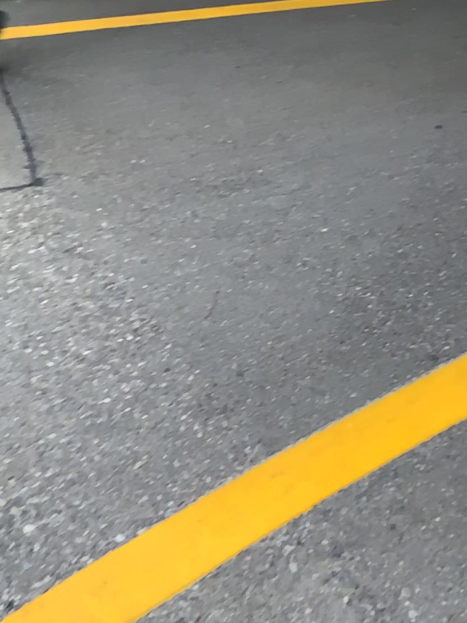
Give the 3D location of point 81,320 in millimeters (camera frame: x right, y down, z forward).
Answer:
(-375, 21, 2234)

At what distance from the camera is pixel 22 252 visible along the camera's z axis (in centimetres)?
252

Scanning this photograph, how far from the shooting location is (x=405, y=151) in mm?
2985

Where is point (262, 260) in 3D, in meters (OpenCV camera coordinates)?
(0.08, -0.14, 2.43)

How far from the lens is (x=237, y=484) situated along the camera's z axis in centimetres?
175

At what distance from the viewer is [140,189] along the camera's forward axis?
2808 mm

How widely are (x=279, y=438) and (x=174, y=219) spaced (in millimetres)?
988

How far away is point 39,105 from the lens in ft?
11.2

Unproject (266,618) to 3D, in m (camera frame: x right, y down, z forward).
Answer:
(0.06, 0.52, 1.50)

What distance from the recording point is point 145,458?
1.83 meters

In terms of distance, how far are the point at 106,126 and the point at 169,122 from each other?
8.9 inches

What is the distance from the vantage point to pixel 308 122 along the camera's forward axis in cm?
322

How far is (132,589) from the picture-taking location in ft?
5.15

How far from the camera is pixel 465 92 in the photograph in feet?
11.3

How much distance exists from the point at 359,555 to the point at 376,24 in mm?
3187

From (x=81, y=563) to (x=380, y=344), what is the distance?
0.87m

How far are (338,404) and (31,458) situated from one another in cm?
65
